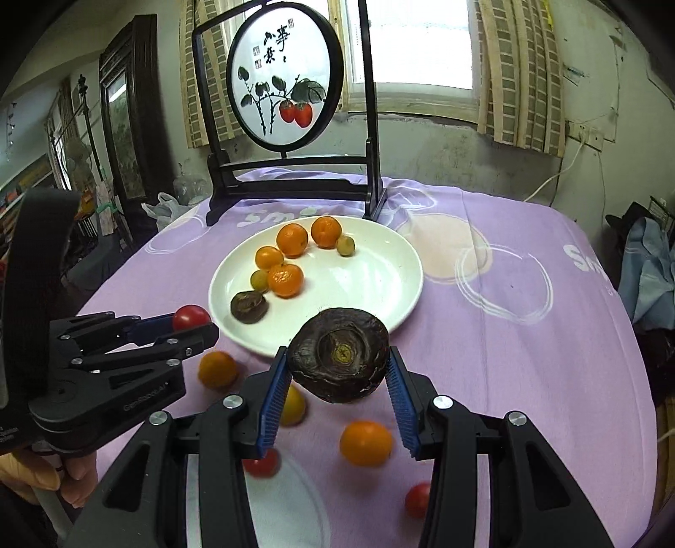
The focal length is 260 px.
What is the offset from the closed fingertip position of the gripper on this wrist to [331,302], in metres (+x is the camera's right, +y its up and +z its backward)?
(-0.009, 0.019, -0.167)

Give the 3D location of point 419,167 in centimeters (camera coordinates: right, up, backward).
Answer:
(32.7, 48.4, -93.3)

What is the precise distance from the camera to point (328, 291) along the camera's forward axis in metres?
0.312

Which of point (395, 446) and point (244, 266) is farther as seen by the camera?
point (244, 266)

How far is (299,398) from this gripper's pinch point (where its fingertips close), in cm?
8.8

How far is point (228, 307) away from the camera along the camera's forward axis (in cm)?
28.7

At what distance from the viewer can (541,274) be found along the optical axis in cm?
28.5

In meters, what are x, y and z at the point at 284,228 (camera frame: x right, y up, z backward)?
(-0.075, 0.083, -0.352)

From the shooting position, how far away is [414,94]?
0.765 metres

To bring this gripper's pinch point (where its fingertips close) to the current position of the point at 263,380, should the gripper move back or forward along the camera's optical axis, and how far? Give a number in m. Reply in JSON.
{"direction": "back", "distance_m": 0.038}

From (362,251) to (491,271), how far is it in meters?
0.182

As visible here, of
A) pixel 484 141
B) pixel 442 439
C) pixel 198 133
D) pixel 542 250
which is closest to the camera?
pixel 442 439

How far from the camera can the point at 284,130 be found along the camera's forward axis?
39.3 cm

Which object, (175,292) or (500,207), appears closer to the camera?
(175,292)

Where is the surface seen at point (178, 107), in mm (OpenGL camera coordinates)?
(-906, 1018, -995)

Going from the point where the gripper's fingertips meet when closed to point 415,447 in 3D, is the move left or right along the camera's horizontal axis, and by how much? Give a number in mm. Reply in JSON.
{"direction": "right", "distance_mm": 22}

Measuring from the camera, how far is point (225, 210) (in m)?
0.534

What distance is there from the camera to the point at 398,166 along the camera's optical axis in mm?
964

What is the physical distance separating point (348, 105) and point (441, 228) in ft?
2.606

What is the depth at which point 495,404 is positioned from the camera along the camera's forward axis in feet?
0.610

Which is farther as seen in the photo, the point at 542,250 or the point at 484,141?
the point at 484,141

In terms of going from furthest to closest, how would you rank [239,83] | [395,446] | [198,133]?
[198,133] > [239,83] > [395,446]

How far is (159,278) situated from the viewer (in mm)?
364

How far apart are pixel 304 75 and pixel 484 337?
43.0 centimetres

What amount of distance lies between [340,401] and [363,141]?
41.47 inches

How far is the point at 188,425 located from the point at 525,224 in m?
0.521

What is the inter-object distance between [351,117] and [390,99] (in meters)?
0.175
